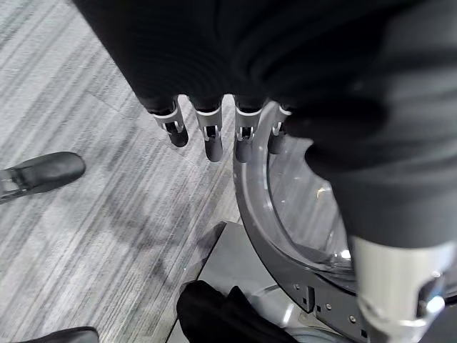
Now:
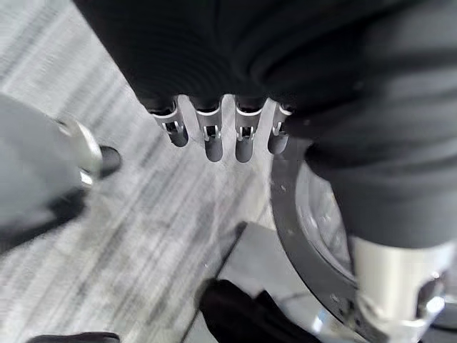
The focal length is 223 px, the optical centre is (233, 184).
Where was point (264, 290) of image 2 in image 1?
[235, 286]
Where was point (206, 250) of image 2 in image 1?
[184, 252]
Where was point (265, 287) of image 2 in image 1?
[237, 284]
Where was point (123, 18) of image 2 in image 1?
on the gripper
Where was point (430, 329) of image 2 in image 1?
hidden
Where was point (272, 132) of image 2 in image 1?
on the gripper
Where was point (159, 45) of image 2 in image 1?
on the gripper
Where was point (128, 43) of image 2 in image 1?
on the gripper
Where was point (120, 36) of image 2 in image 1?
on the gripper
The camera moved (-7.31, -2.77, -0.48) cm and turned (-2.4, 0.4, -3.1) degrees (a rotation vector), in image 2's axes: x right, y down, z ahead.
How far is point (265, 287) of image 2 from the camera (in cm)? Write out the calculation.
In image 1: (237, 284)
Lens distortion: small
Corrected for the turn = (237, 284) rotated by (2.4, -0.4, 3.1) degrees = (230, 273)
Parallax in x = 230 - 265 = -35 px
Pixels from centre = 230 - 233 = -3 px
Depth = (focal length * move right - pixels from centre * move ahead) / parallax = (223 * (-7.31) - (-3) * (-0.48)) / (-35) = (-1630.13 - 1.44) / (-35) = -1631.57 / (-35) = 46.6 cm
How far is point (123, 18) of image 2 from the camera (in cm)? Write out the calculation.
In image 1: it moves with the camera, so can't triangulate
Depth: about 5.5 cm
